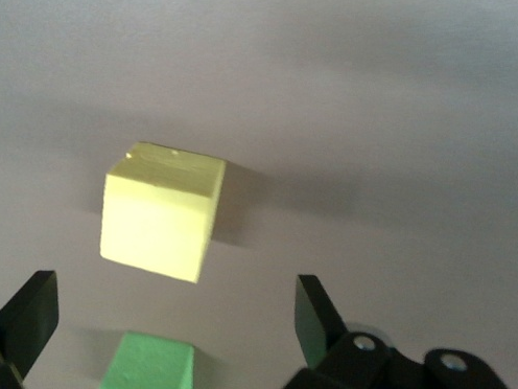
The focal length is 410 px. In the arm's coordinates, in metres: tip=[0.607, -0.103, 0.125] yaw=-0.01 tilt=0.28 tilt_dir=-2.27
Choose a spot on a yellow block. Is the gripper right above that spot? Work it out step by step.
Yellow block: at (163, 212)
Where the gripper would land: (206, 215)
Error right in the image: about -0.025 m
Error up in the image: about 0.000 m
Image right, in the arm's axes = (cos(yaw), sin(yaw)) = (cos(-0.01), sin(-0.01)) = (1.000, -0.010)
Image up, in the arm's axes = (-sin(yaw), cos(yaw)) = (0.010, 1.000)
Move = error right * image right + error up * image up = -0.025 * (1.000, -0.010) + 0.000 * (0.010, 1.000) = (-0.025, 0.000) m
Target = tip + move = (0.607, -0.103) + (-0.025, 0.000) = (0.582, -0.103) m
Distance to move = sqrt((-0.025)^2 + 0.000^2) = 0.025 m
Lined up (within 0.02 m)? 0.025 >= 0.02, so no
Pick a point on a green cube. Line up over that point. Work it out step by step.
Green cube: at (148, 363)
Where the gripper would land: (206, 215)
Error right in the image: about -0.054 m
Error up in the image: about -0.156 m
Image right, in the arm's axes = (cos(yaw), sin(yaw)) = (cos(-0.01), sin(-0.01)) = (1.000, -0.010)
Image up, in the arm's axes = (-sin(yaw), cos(yaw)) = (0.010, 1.000)
Move = error right * image right + error up * image up = -0.054 * (1.000, -0.010) + (-0.156) * (0.010, 1.000) = (-0.056, -0.155) m
Target = tip + move = (0.607, -0.103) + (-0.056, -0.155) = (0.551, -0.258) m
Distance to move = sqrt((-0.056)^2 + (-0.155)^2) = 0.165 m
Lined up before moving (within 0.02 m)? 0.165 >= 0.02, so no
